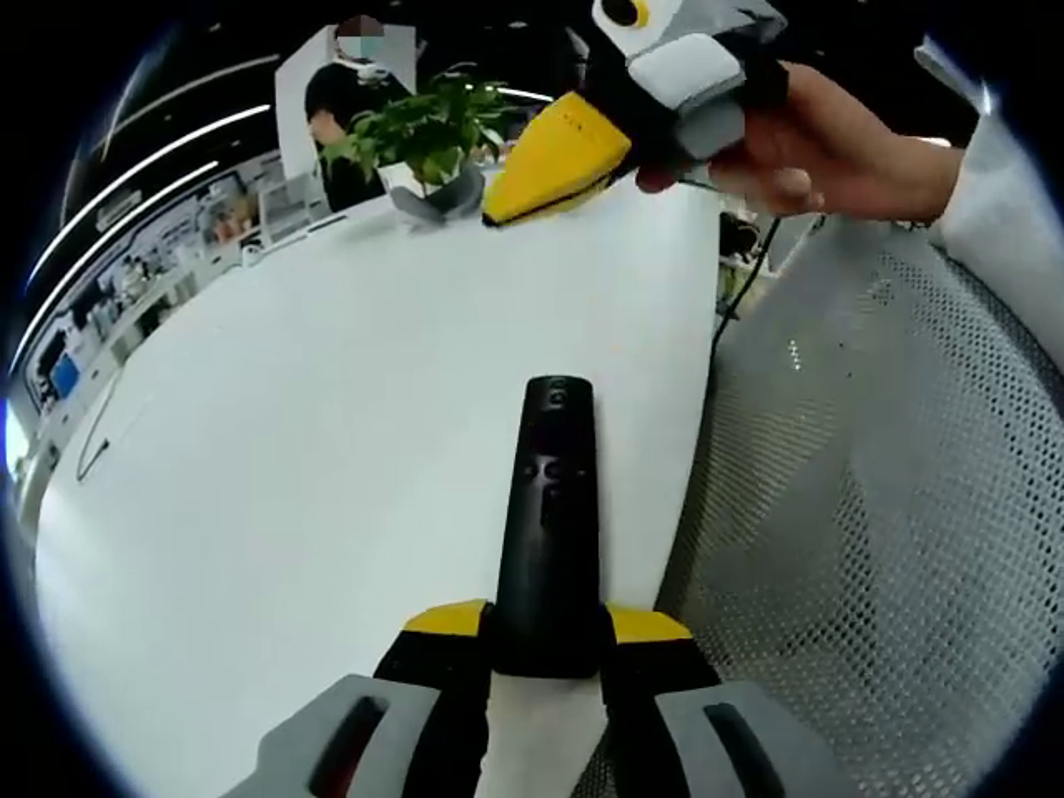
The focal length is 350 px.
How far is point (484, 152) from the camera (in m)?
0.532
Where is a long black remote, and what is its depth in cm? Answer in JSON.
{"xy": [544, 619], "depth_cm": 9.8}
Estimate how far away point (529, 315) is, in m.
0.274
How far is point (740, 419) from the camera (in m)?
0.179
